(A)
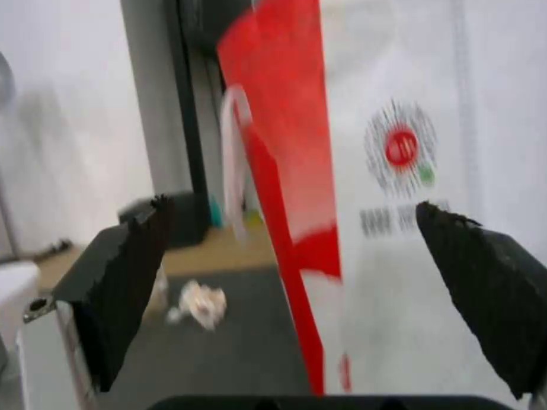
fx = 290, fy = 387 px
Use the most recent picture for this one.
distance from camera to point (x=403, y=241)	0.20 meters
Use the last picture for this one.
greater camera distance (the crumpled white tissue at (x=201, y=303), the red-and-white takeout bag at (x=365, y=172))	The crumpled white tissue
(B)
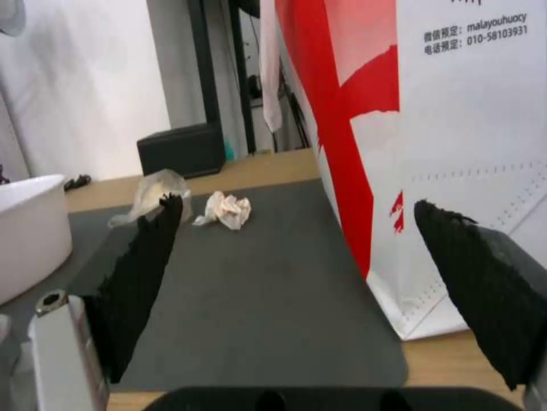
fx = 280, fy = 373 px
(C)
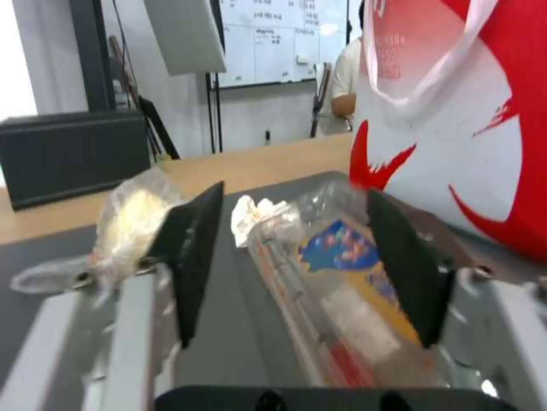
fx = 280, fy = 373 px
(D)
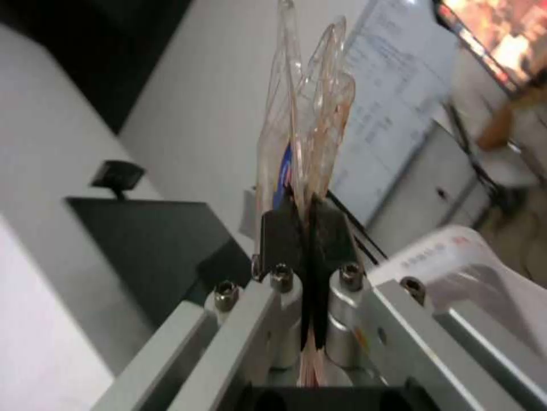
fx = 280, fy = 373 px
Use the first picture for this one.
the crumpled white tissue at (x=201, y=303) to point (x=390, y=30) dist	0.38 meters
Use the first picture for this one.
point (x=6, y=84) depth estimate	0.77 meters
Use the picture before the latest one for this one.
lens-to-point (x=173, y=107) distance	2.54 meters
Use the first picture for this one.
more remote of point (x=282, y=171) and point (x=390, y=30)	Point (x=282, y=171)
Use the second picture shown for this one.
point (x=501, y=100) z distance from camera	0.18 meters
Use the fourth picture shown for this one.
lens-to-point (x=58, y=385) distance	0.84 meters
